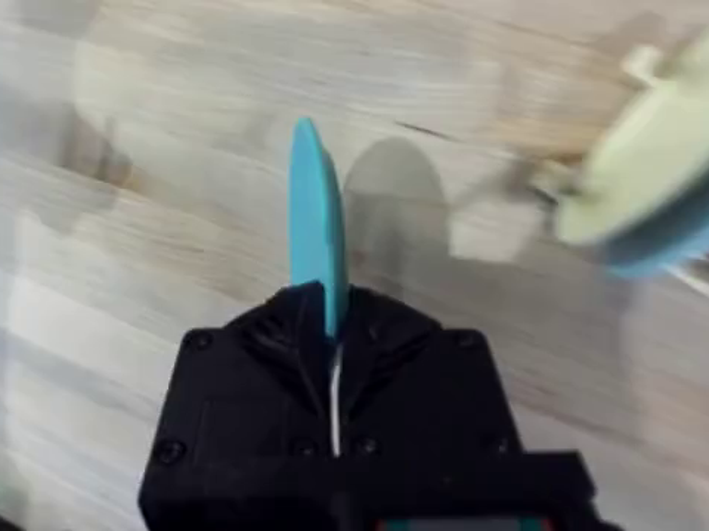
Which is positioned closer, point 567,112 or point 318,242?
point 318,242

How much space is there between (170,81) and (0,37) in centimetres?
15.3

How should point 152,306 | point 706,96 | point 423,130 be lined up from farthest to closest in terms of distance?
point 152,306 → point 423,130 → point 706,96

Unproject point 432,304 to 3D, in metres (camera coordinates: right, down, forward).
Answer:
(0.045, 0.023, 0.323)

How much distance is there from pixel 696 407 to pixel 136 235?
354 millimetres

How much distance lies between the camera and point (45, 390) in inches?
15.88

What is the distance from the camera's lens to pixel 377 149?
323mm

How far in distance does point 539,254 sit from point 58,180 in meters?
0.334

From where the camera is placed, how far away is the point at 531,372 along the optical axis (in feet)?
1.026

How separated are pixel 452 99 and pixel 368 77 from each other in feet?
0.170

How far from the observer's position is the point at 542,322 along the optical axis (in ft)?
1.011

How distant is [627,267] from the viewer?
22.1 centimetres

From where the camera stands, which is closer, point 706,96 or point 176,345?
point 706,96

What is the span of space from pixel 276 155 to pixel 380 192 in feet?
0.234

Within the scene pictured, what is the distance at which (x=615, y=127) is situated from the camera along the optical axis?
0.286 metres

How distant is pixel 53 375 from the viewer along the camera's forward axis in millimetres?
400

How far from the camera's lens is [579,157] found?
29.5 cm

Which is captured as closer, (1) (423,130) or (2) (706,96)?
(2) (706,96)

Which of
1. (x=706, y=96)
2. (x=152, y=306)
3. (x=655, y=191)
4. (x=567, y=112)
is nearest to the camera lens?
(x=655, y=191)

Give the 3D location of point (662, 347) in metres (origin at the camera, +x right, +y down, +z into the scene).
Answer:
(0.162, 0.043, 0.295)

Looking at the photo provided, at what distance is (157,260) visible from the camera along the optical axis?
0.368 m

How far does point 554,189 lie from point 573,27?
0.288 feet

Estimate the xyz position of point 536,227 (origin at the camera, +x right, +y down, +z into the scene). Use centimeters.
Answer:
(10.1, -2.1, 30.4)
